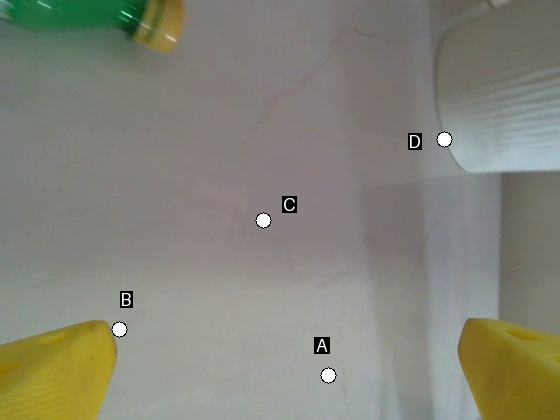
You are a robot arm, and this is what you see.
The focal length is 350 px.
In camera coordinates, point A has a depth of 303 mm.
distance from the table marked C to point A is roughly 156 mm
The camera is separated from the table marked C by 260 mm.
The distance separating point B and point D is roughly 449 mm.
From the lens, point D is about 468 mm away.
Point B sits 191 mm from the camera.
